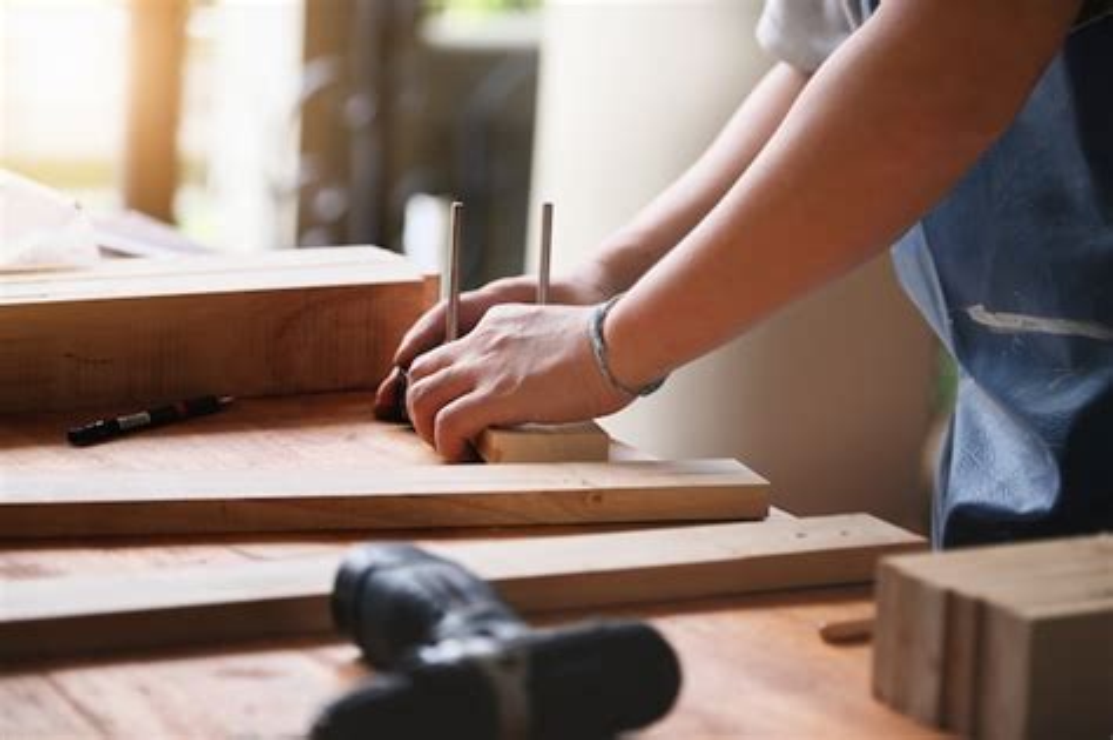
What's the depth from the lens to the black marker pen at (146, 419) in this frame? 2.03 m
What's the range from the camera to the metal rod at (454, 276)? 2.03 m
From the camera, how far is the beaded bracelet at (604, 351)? 1.92 m
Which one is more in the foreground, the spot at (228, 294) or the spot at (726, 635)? The spot at (726, 635)
